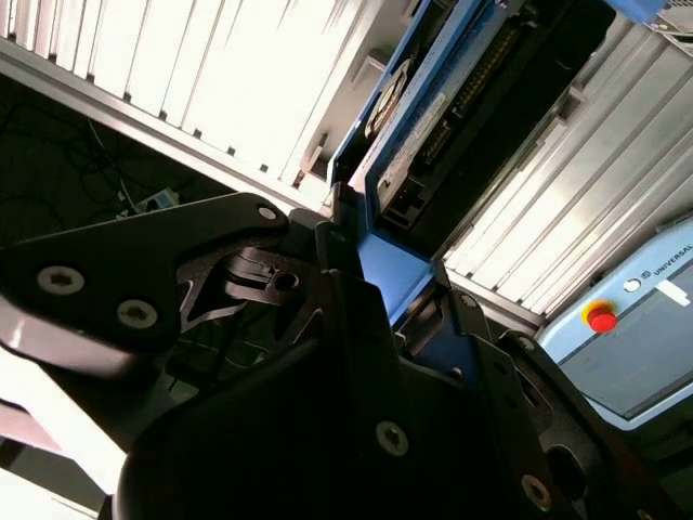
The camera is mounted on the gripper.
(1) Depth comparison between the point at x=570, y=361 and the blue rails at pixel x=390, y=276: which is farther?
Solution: point at x=570, y=361
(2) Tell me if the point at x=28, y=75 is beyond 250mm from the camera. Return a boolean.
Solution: true
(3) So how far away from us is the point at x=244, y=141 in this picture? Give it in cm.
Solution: 46.3
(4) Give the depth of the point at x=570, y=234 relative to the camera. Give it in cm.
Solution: 49.2
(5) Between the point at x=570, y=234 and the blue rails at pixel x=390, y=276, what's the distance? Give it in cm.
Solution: 43.5
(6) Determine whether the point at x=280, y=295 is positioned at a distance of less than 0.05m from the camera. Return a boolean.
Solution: false
